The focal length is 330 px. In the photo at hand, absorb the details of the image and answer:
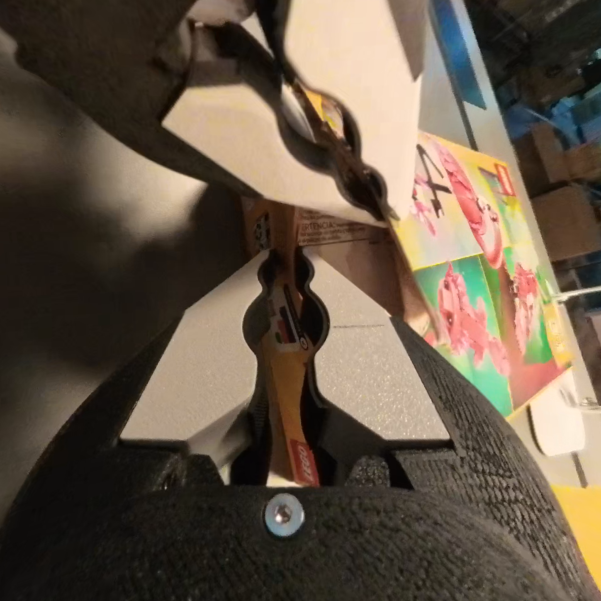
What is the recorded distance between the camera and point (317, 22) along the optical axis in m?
0.075

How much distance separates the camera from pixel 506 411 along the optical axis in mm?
198

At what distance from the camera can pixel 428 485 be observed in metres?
0.060

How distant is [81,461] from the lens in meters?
0.061

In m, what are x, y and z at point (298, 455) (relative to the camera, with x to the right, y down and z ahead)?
(-0.001, 0.074, 0.166)

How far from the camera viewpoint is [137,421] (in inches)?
2.68

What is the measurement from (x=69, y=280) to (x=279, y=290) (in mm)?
86

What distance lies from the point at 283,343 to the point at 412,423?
0.093 meters

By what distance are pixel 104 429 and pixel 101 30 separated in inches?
3.31

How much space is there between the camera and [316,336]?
0.107 meters

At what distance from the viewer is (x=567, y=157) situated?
247.9cm

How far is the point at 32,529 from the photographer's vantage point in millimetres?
52

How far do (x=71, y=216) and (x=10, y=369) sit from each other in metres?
0.063

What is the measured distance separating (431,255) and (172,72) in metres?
0.135

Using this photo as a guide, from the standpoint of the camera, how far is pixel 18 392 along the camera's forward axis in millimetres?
115

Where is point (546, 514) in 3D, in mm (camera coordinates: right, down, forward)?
(39, 34, 57)

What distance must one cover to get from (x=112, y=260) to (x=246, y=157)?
0.081 m

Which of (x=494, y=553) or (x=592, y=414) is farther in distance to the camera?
(x=592, y=414)

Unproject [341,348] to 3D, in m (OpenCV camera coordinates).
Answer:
(0.010, 0.012, 0.087)
